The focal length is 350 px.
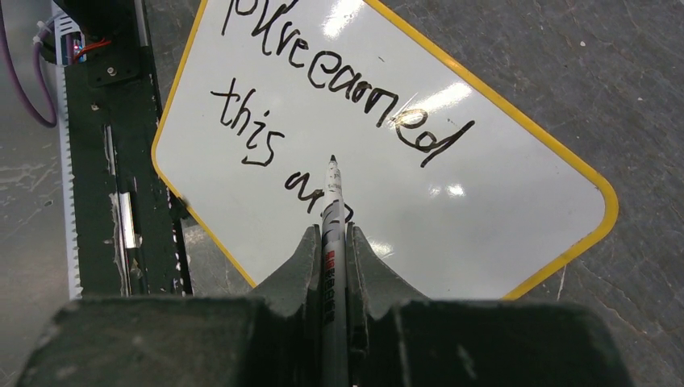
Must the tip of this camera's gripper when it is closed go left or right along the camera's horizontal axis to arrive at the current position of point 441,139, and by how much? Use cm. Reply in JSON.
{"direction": "right", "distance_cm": 6.9}

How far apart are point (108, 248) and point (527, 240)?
0.426 meters

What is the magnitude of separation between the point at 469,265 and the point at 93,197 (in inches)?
16.87

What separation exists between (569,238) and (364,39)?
0.183m

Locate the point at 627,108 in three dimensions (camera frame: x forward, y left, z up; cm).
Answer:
(42.4, -35.2, 10.6)

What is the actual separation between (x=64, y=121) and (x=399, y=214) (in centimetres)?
46.3

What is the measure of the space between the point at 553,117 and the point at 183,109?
1.402 ft

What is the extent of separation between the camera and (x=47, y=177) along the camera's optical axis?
0.429 m

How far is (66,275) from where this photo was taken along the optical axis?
0.394 metres

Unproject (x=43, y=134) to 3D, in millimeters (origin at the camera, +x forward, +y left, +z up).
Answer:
(447, 384, 78)

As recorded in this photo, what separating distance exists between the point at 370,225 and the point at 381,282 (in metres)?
0.187

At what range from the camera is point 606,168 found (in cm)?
40.3

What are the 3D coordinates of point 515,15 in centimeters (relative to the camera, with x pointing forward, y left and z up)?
(46.9, -23.7, 24.3)

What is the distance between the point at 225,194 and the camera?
349 mm

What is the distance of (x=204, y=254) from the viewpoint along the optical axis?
395mm

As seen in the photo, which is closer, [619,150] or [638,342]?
[638,342]

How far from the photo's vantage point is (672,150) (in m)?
0.406

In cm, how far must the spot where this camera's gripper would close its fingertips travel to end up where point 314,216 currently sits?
15.0

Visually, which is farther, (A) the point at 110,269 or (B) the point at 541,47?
(B) the point at 541,47

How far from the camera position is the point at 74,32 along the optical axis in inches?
19.50

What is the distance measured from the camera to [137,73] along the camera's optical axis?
0.459m

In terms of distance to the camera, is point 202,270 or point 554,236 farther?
point 202,270

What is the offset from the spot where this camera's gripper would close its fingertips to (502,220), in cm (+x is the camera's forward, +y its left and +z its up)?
(7.3, -10.6, 0.0)

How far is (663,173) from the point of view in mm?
399

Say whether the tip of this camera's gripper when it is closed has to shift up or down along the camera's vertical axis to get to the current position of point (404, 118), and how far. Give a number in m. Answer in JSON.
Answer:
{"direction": "up", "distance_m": 0.069}

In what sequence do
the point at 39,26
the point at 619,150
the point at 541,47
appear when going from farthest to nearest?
1. the point at 39,26
2. the point at 541,47
3. the point at 619,150

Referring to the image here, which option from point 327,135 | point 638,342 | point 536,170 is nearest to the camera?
point 536,170
